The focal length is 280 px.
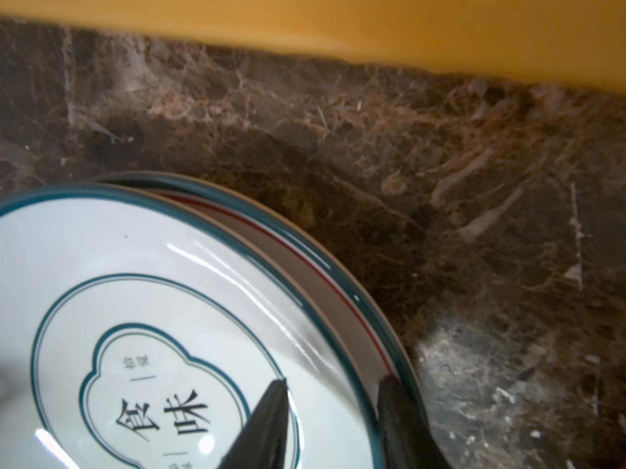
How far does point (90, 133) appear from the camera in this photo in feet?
0.424

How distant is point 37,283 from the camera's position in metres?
0.120

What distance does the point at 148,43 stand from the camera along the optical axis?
0.112 metres

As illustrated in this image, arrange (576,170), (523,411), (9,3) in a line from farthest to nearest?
(9,3) → (523,411) → (576,170)

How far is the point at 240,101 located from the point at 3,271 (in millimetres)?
109

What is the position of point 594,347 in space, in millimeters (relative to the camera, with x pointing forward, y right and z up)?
(91, 99, -37)

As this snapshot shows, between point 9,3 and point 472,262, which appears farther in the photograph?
point 9,3

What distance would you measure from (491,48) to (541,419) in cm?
12.6

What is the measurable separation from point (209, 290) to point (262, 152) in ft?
0.168

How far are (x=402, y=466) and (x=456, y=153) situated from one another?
0.084 m

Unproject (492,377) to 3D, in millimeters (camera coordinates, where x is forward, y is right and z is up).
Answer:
(104, 70, -52)

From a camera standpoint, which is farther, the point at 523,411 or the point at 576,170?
the point at 523,411

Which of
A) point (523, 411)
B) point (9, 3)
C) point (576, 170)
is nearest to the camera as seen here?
point (576, 170)

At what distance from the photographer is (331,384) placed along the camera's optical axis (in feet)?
0.299

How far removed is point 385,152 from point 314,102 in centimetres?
3.0

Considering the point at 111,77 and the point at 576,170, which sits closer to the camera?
the point at 576,170

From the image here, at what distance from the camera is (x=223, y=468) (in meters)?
0.062

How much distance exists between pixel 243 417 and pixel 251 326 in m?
0.047

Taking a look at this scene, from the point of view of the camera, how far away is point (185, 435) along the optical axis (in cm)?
13.6

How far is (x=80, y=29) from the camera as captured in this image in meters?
0.119

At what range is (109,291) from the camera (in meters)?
0.118

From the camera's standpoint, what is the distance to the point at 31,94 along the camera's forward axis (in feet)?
0.437

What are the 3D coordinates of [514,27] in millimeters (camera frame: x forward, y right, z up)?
(75, 57, 55)
